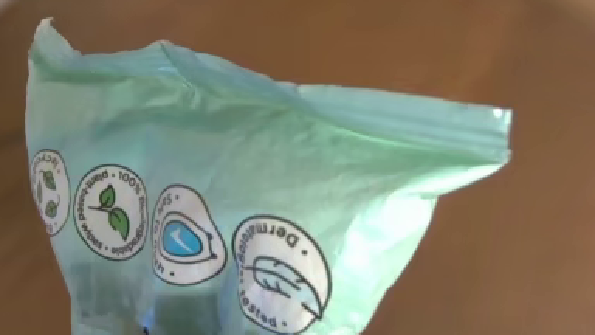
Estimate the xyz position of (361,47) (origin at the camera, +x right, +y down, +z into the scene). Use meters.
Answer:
(0.049, -0.094, 0.415)

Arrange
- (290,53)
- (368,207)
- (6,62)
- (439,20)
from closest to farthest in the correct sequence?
(368,207), (6,62), (290,53), (439,20)

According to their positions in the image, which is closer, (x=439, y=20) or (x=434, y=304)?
(x=434, y=304)

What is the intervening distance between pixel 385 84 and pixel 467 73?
72 mm

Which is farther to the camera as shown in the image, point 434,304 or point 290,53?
point 290,53

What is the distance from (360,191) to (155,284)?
0.111 feet

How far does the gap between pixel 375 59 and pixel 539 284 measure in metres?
0.204

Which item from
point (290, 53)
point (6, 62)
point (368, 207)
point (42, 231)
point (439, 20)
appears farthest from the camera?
point (439, 20)

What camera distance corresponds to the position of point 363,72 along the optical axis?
1.330 feet

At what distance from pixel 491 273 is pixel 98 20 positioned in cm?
33.8

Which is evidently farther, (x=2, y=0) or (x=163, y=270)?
(x=2, y=0)

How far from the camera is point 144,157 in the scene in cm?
7.9

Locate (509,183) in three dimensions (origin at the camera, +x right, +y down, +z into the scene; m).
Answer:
(0.155, 0.013, 0.392)

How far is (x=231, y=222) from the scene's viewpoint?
0.069 meters

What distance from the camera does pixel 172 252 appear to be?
0.073 meters

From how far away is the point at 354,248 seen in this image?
0.219ft

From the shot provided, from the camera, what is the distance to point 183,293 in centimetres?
7.2

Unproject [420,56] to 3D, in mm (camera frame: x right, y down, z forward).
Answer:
(97, -88, 423)

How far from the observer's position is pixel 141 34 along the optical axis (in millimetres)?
375

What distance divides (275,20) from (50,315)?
272mm

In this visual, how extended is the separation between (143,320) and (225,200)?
0.025m

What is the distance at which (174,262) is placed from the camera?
73 mm

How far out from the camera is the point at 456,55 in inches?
17.00
